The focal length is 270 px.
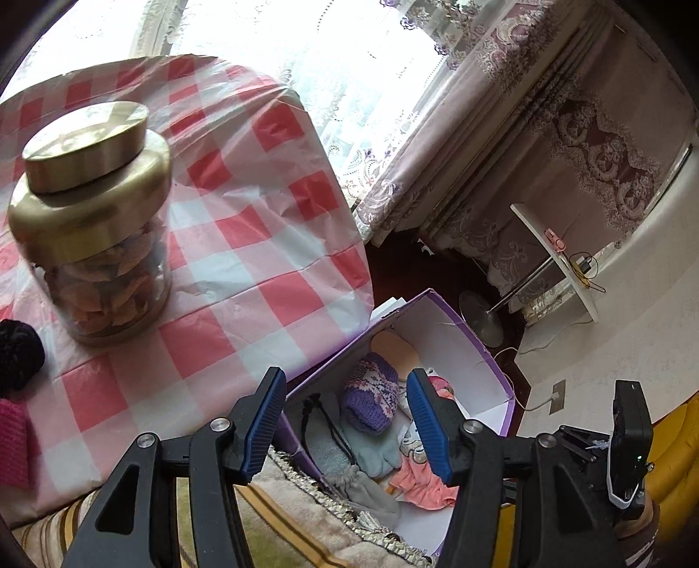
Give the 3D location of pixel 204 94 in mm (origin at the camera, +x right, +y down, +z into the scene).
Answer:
(-227, -334, 294)

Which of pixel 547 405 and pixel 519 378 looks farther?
pixel 519 378

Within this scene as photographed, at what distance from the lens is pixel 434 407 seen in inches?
3.49

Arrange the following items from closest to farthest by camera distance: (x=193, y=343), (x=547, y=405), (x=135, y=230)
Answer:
1. (x=135, y=230)
2. (x=193, y=343)
3. (x=547, y=405)

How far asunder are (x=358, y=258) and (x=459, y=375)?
266mm

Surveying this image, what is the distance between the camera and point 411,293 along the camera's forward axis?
142.0cm

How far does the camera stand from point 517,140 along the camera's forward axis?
1081mm

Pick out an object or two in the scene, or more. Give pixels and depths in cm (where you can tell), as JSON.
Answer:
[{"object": "gold lid", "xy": [92, 219]}, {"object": "pink garment", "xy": [420, 485], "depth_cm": 27.2}, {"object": "white side table", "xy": [555, 258], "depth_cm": 91.0}, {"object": "box", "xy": [441, 332], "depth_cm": 42.2}, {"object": "hat", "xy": [371, 398], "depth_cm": 30.9}, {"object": "red-and-white checked tablecloth", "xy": [262, 245], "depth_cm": 30.9}]

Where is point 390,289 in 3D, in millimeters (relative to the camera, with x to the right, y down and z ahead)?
(230, -61, 1355)

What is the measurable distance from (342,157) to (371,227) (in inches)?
13.77

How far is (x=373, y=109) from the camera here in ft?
2.800

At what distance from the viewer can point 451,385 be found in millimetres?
436

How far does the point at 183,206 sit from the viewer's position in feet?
0.937

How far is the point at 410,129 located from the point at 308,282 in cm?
97.2

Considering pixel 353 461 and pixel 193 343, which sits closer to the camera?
pixel 193 343

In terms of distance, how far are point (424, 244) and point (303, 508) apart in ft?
6.197

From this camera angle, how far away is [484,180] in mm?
1331

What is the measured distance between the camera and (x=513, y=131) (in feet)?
3.463
